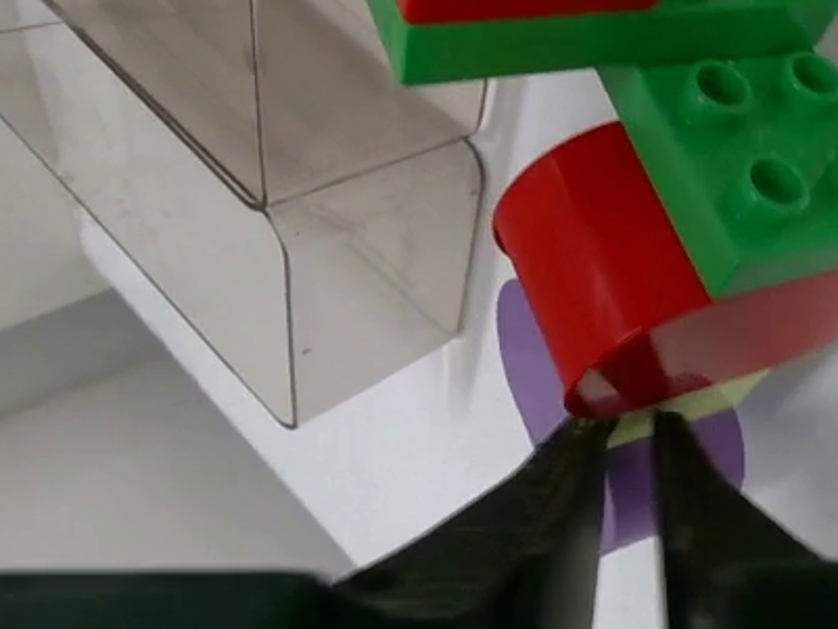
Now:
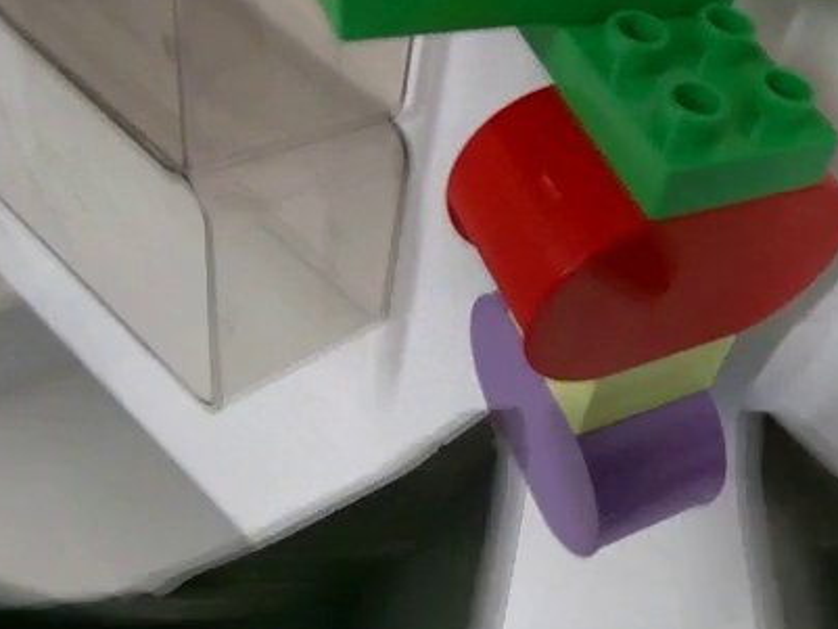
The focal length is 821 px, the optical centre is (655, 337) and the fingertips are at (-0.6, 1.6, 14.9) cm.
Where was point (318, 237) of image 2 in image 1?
[395, 257]
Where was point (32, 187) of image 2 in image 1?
[120, 195]
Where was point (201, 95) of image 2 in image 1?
[280, 107]
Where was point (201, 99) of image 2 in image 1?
[280, 110]
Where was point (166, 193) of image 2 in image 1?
[246, 219]
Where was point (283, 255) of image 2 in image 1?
[360, 278]
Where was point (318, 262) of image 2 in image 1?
[395, 277]
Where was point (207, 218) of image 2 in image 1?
[286, 251]
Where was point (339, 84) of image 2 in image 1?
[417, 103]
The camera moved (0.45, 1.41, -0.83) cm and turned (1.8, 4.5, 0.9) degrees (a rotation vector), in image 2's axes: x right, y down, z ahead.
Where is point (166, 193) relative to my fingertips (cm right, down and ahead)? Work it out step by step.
Match in image 1: (246, 219)
Lens distortion: small
With the camera's turn undone = (246, 219) rotated by (-1.8, -4.5, -0.9) degrees = (162, 248)
Disparity in y = 248 - 193 = 55 px
Pixels from centre = 248 - 337 = -89 px
Depth = (focal length * move down - pixels from centre * move ahead) / disparity = (821 * 1.41 - (-89) * (-0.83)) / 55 = (1157.61 - 73.87) / 55 = 1083.74 / 55 = 19.7 cm
Right of the camera: about -11.9 cm
Down from the camera: about -3.5 cm
From the fingertips = (right, down, depth) - fingertips = (-11.9, -3.5, 19.7) - (-0.6, 1.6, 14.9) = (-11.3, -5.1, 4.8) cm
Between the fingers? no
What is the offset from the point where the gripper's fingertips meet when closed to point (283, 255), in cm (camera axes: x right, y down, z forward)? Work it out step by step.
Match in image 1: (360, 278)
Lens distortion: small
With the camera's turn undone = (360, 278) rotated by (-1.8, -4.5, -0.9) degrees = (285, 308)
Disparity in y = 308 - 255 = 53 px
Pixels from centre = 308 - 337 = -29 px
Depth = (focal length * move down - pixels from centre * move ahead) / disparity = (821 * 1.41 - (-29) * (-0.83)) / 53 = (1157.61 - 24.07) / 53 = 1133.54 / 53 = 21.4 cm
Right of the camera = (x - centre x) * depth / focal length = (283 - 655) * 21.4 / 821 = -9.7 cm
Down from the camera = (y - centre y) * depth / focal length = (255 - 337) * 21.4 / 821 = -2.1 cm
From the fingertips = (right, down, depth) - fingertips = (-9.7, -2.1, 21.4) - (-0.6, 1.6, 14.9) = (-9.1, -3.7, 6.5) cm
Between the fingers? no
